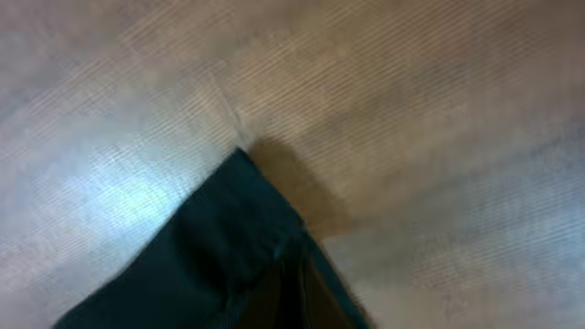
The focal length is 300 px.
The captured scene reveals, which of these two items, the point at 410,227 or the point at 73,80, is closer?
the point at 410,227

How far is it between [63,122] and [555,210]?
10.13 inches

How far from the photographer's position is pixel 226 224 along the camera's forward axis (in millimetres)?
157

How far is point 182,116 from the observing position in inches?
6.19

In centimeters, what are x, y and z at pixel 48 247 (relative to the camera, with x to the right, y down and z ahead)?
(-15.5, 5.4, 18.9)

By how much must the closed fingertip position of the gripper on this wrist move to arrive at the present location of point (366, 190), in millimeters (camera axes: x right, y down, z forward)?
(37, -22, 48)

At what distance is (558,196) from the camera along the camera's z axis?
0.415 ft

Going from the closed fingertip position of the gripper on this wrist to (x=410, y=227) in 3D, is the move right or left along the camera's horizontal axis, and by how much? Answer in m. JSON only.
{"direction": "right", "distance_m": 0.058}

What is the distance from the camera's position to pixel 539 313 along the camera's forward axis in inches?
5.30

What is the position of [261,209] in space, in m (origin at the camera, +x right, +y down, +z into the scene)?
(-0.014, 0.024, 0.152)

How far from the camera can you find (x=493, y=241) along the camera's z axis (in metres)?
0.13

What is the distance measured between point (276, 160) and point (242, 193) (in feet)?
0.08

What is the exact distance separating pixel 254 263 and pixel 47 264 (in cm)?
14.4

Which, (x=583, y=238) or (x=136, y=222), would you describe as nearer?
(x=583, y=238)

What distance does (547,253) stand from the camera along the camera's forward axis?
0.428 feet

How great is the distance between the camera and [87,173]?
17.5cm

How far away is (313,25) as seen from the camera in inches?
5.42

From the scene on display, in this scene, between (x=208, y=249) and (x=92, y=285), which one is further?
(x=92, y=285)

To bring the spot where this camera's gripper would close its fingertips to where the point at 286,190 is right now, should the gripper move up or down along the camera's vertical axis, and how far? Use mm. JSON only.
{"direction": "up", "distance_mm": 21}

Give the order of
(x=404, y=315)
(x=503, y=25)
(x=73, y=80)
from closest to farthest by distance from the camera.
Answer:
(x=503, y=25), (x=404, y=315), (x=73, y=80)

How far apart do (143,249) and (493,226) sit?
0.18m

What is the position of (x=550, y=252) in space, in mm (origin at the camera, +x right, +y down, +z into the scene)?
(116, 40, 130)

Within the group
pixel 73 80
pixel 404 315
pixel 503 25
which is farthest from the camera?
pixel 73 80

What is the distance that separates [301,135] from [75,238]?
6.17 inches

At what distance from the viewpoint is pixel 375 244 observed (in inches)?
5.73

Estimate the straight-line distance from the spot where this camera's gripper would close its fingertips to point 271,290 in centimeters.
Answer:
2.6

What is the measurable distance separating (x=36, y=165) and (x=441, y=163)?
23.1 cm
